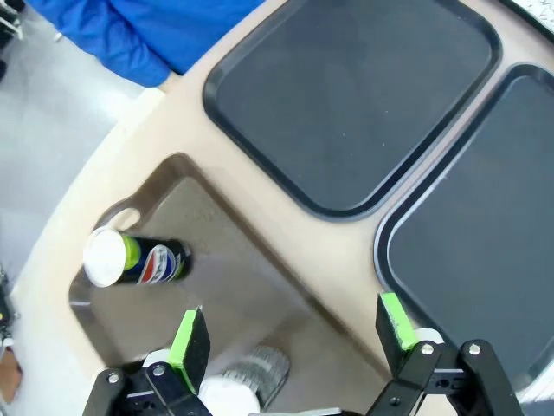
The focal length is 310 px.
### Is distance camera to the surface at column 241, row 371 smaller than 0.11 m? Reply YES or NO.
NO

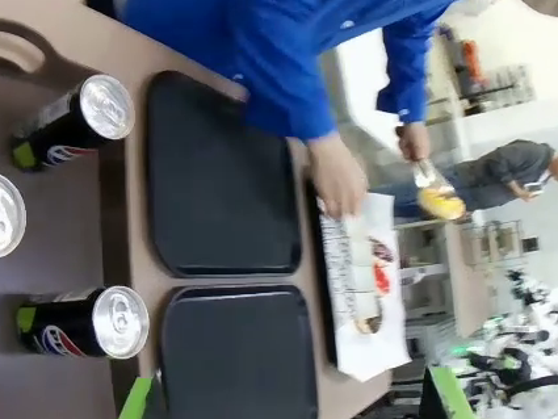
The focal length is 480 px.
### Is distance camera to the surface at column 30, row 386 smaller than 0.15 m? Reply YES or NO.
NO

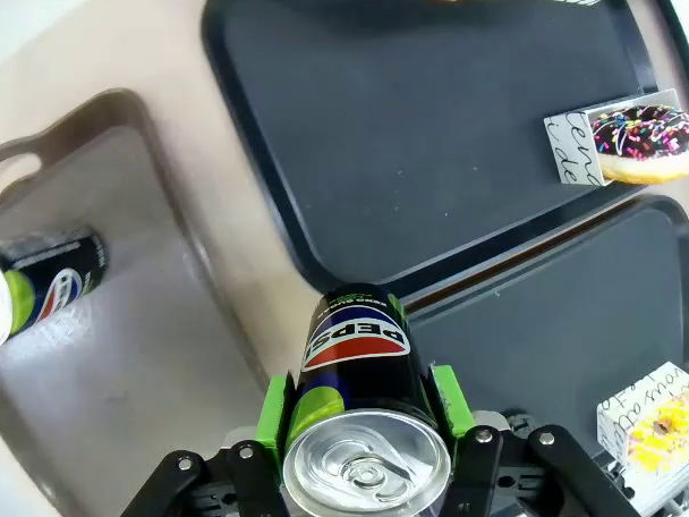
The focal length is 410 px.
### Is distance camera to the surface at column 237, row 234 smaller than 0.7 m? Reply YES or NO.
YES

